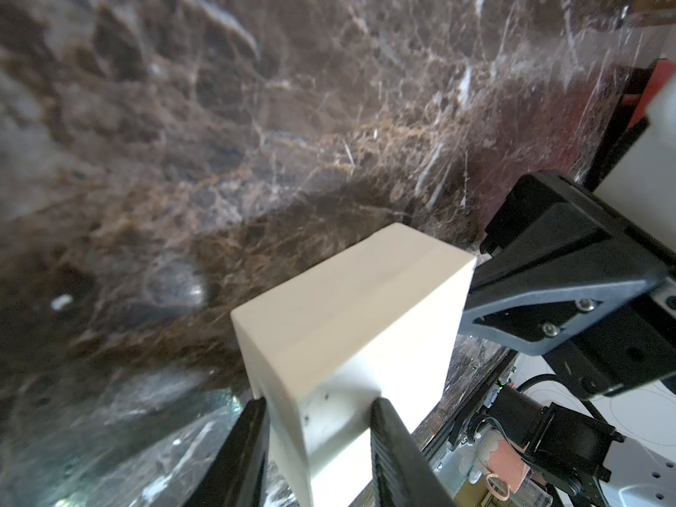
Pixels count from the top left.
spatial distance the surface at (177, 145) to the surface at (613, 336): 19.9 centimetres
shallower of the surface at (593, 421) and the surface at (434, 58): the surface at (434, 58)
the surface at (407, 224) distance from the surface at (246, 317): 8.6 centimetres
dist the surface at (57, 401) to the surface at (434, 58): 14.9 centimetres
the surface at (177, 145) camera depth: 5.9 centimetres
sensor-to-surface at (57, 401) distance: 6.0 centimetres
